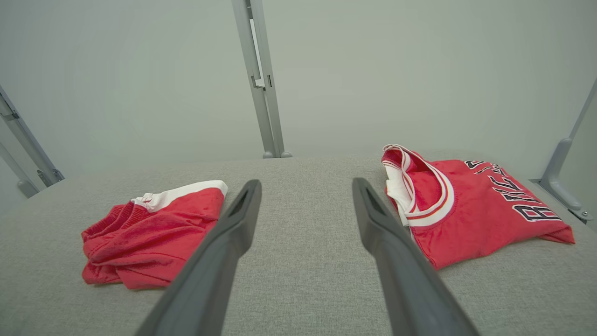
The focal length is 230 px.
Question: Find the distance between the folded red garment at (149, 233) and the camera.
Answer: 273 millimeters

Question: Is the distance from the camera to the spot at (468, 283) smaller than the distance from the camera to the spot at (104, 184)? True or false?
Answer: True

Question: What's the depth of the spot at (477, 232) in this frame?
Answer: 258 millimeters

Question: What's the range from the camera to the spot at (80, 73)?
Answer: 760 millimeters

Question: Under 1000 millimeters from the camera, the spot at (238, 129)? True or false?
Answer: True

